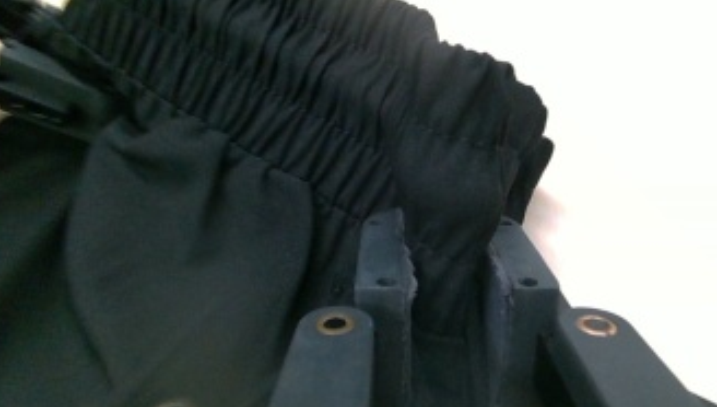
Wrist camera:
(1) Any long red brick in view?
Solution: nope
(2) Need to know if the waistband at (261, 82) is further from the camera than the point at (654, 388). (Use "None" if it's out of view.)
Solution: yep
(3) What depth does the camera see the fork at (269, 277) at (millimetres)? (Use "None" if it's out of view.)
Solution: None
